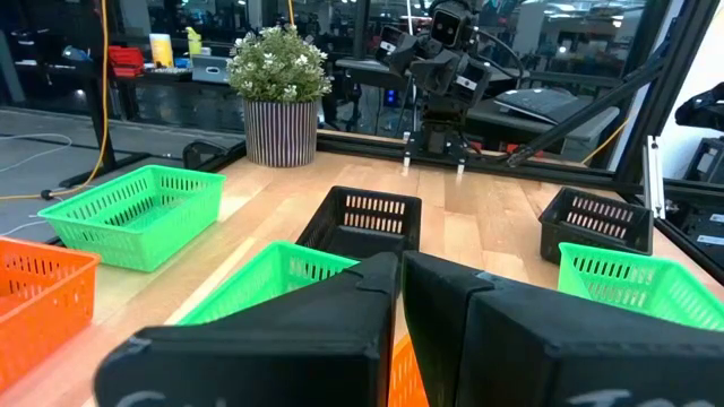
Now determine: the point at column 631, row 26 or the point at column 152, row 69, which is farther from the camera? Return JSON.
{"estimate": "point at column 631, row 26"}

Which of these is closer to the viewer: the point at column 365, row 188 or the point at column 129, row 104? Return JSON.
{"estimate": "point at column 365, row 188"}

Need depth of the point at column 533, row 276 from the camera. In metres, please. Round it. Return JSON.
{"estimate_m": 0.4}

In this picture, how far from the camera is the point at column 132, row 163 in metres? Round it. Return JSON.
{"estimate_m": 2.6}

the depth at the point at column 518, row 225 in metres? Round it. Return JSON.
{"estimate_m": 0.5}

